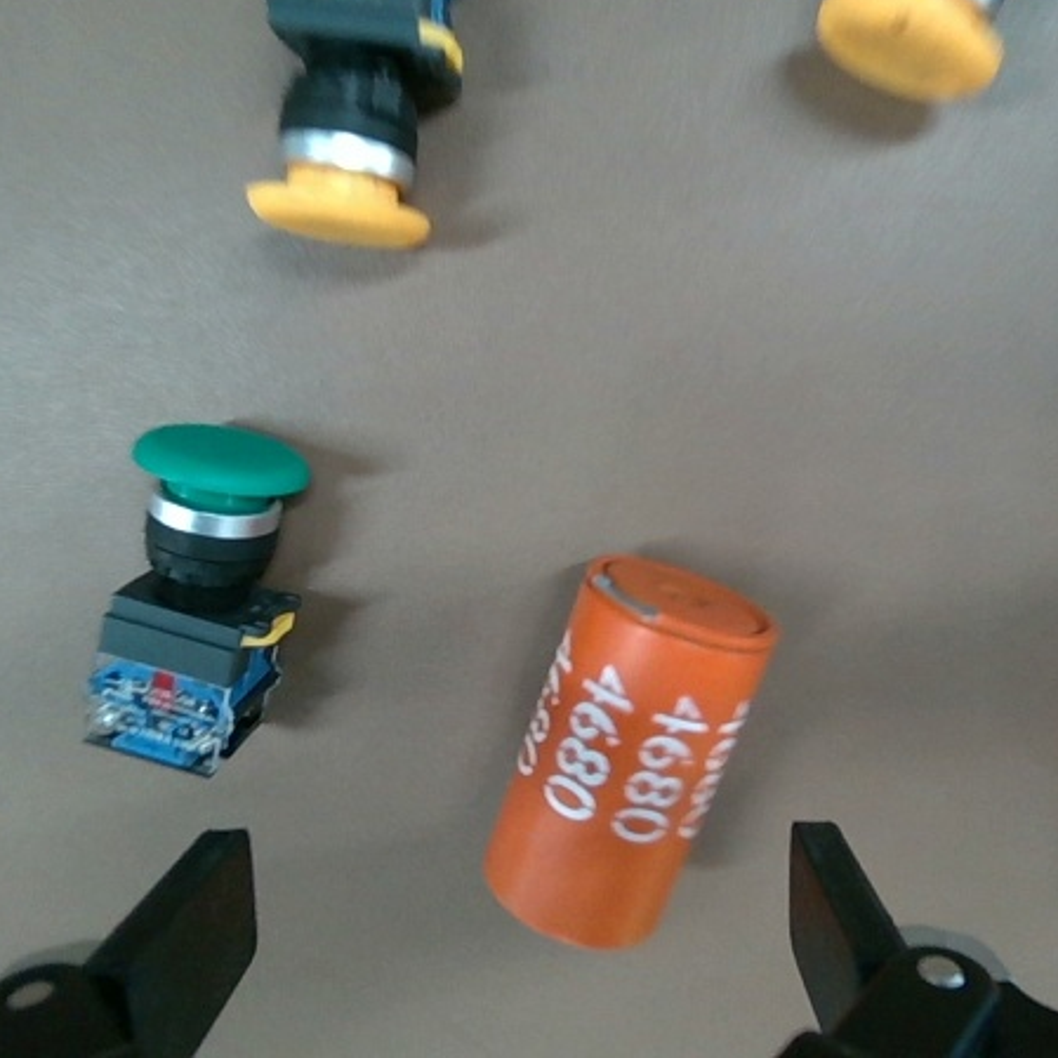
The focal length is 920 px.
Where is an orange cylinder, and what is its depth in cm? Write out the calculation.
Pixel: (663, 656)
Edges: (556, 938), (692, 574)
Size in the image = √((692 - 556)² + (938 - 574)²) = 389 px
Actual size ≈ 8.8 cm
Distance = focal length × actual size / size in the image = 920 × 8.8 / 389 = 20.8 cm
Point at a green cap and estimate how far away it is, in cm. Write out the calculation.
Pixel: (229, 470)
Edges: (134, 460), (307, 478)
Size in the image = √((307 - 134)² + (478 - 460)²) = 174 px
Actual size ≈ 3.7 cm
Distance = focal length × actual size / size in the image = 920 × 3.7 / 174 = 19.6 cm
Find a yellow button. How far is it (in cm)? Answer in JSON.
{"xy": [915, 38], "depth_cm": 17.8}
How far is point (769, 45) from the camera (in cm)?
20.4
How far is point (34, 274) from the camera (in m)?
0.223
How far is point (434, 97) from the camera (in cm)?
20.5
